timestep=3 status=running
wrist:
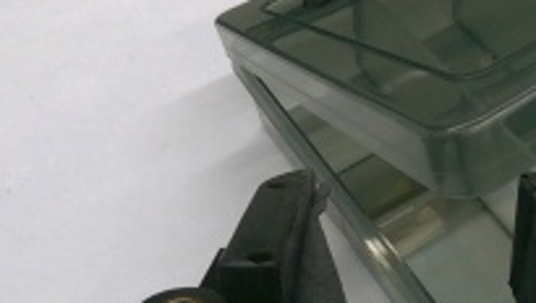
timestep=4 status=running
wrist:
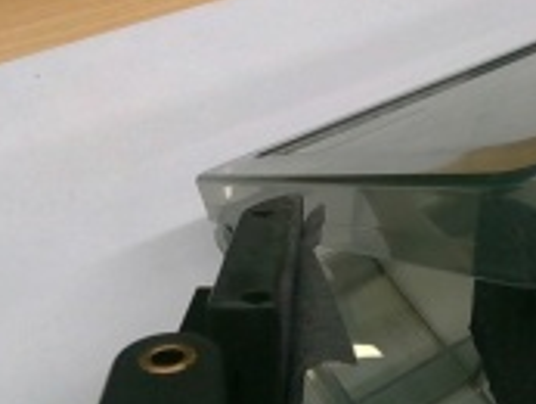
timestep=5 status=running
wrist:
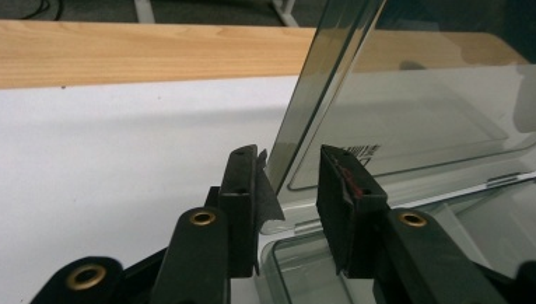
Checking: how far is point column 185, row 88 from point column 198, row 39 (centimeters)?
9.3
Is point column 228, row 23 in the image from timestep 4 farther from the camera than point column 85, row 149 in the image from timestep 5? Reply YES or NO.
YES
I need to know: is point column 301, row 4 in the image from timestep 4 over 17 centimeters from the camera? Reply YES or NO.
YES
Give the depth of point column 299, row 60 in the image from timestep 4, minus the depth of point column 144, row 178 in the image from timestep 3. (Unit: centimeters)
7.3
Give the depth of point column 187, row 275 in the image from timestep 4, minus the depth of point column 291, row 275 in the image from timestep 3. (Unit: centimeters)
14.1
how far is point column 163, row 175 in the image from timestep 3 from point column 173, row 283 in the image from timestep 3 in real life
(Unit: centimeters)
4.4
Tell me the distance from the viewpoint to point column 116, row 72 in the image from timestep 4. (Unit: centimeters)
28.6
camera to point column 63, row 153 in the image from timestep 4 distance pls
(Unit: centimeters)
25.7
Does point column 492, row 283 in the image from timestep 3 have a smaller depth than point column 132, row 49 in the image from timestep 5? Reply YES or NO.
YES
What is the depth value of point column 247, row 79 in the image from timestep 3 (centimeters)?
19.2
